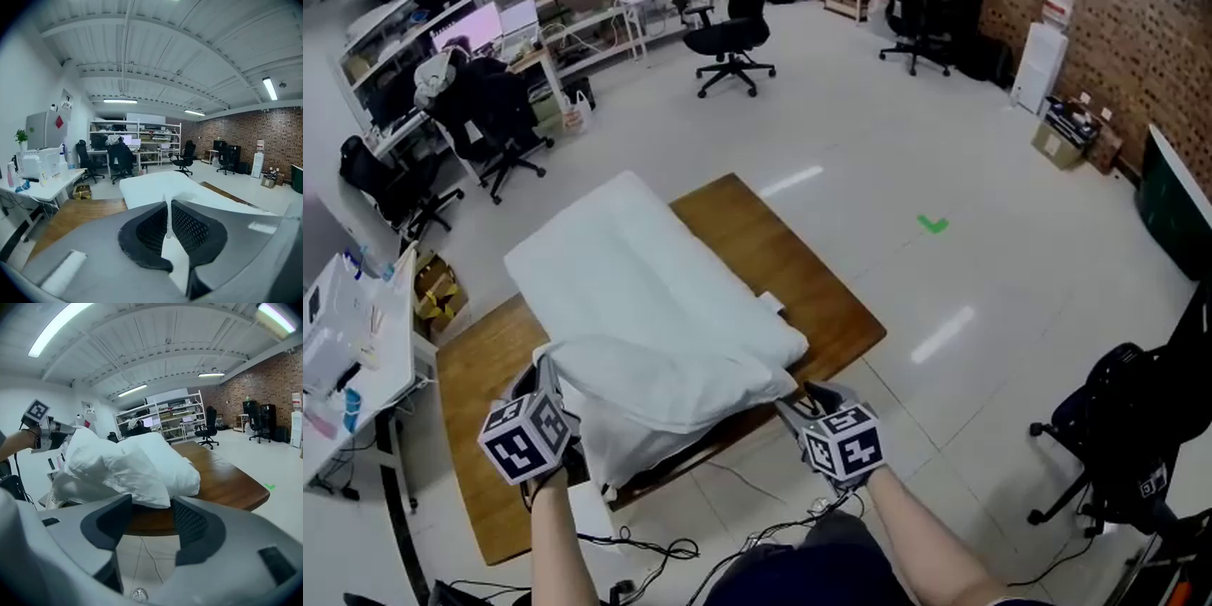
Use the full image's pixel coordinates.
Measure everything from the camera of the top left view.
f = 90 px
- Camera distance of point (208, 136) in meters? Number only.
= 4.18
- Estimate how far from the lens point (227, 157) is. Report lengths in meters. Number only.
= 2.26
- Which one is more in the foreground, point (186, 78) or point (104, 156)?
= point (186, 78)
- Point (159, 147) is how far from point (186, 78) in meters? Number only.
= 2.81
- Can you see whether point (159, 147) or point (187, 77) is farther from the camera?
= point (159, 147)
